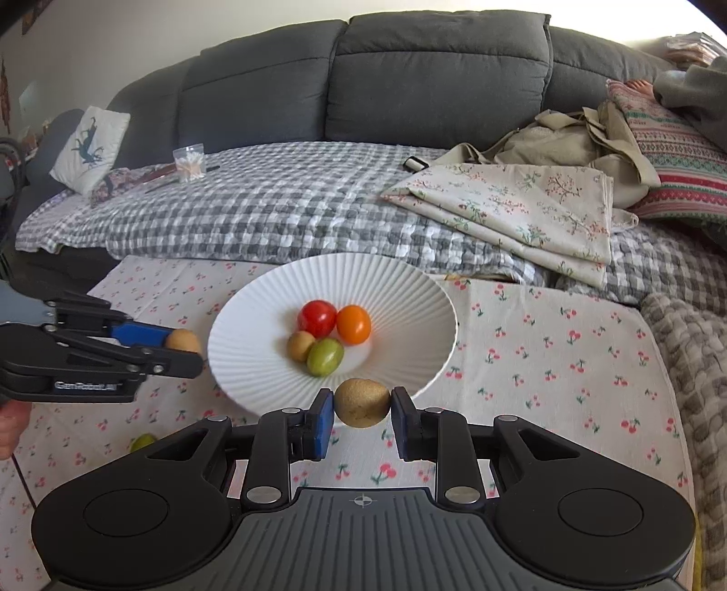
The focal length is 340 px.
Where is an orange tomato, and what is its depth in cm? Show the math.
Location: (352, 321)
Edges: (353, 305), (353, 344)
Size in the image = 344 - 305 = 39 px
Actual size: about 3.5 cm
Depth = focal length * actual size / size in the image = 340 * 3.5 / 39 = 30.5 cm
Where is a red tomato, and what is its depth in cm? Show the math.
Location: (316, 317)
Edges: (301, 309), (334, 326)
Size in the image = sqrt((334 - 301)^2 + (326 - 309)^2) = 37 px
Actual size: about 3.4 cm
Depth = focal length * actual size / size in the image = 340 * 3.4 / 37 = 31.2 cm
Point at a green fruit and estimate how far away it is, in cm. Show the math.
Location: (326, 353)
Edges: (309, 371), (339, 342)
Size in the image = sqrt((339 - 309)^2 + (371 - 342)^2) = 42 px
Actual size: about 3.4 cm
Depth = focal length * actual size / size in the image = 340 * 3.4 / 42 = 27.5 cm
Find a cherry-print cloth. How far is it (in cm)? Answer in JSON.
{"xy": [571, 364], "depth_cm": 26.0}
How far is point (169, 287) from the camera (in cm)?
42.2
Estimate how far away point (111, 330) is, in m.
0.18
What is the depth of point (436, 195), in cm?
39.5
